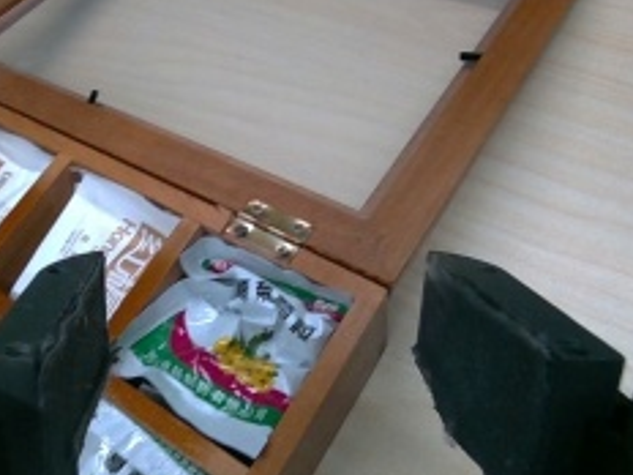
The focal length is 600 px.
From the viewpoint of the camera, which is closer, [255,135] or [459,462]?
[459,462]

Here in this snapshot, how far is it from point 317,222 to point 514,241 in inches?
3.34

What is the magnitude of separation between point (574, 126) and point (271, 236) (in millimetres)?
141

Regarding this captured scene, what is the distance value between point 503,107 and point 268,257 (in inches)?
4.07

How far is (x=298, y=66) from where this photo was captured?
291 millimetres

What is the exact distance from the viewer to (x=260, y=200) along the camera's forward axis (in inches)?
7.85

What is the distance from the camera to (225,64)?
29.8cm

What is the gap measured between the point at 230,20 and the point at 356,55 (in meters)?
0.07

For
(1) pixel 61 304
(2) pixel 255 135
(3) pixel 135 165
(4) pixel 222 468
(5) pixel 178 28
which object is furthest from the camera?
(5) pixel 178 28

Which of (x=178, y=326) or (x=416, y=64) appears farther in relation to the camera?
(x=416, y=64)

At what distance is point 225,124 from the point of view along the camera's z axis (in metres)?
0.28

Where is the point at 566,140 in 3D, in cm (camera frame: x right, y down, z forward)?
(9.7, -3.8, 25.6)

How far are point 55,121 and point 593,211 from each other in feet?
0.69

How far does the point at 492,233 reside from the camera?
239mm

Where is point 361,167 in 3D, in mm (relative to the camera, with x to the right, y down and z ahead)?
(18, -29, 259)

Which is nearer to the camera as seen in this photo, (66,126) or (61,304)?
(61,304)

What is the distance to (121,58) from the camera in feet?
1.01

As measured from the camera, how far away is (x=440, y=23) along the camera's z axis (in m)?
0.29

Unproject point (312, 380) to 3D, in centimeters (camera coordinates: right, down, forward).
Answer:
(-0.2, 4.0, 16.5)

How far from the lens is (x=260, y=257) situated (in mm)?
187

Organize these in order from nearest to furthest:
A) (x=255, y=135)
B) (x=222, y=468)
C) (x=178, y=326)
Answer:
(x=222, y=468) < (x=178, y=326) < (x=255, y=135)

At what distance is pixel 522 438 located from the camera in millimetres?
74

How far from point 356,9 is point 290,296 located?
0.18 metres
